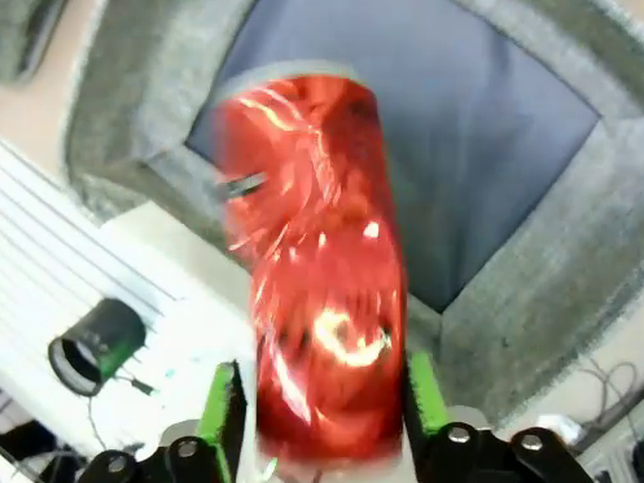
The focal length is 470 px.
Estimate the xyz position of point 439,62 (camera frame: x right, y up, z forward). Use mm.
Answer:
(66, 101, 247)

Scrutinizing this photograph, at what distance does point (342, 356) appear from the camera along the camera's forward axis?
0.427 ft

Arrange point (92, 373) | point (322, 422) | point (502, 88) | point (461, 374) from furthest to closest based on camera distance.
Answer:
point (92, 373)
point (461, 374)
point (502, 88)
point (322, 422)

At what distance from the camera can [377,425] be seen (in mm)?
132

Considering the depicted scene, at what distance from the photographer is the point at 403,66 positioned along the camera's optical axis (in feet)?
0.829

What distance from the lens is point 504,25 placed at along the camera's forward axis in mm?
226

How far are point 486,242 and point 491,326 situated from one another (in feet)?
0.172

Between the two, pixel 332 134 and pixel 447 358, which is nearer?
pixel 332 134

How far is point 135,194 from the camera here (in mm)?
267

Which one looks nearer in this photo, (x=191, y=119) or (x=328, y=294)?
(x=328, y=294)

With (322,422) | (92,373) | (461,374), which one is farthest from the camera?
(92,373)

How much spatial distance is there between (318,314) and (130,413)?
0.578 m

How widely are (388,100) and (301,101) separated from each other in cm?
13.5

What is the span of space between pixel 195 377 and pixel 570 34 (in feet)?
1.512

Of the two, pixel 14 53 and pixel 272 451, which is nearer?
pixel 272 451

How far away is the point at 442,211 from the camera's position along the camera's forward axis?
0.279 m

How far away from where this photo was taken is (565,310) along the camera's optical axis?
0.749ft

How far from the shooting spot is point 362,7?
0.244m

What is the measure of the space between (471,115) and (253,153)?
16.1 cm

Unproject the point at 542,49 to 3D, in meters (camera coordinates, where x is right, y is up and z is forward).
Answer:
(0.120, 0.106, 0.224)

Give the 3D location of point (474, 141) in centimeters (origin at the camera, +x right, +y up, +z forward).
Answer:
(8.8, 5.8, 26.0)

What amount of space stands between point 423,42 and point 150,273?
38.7cm

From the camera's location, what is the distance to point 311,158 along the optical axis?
0.446 feet
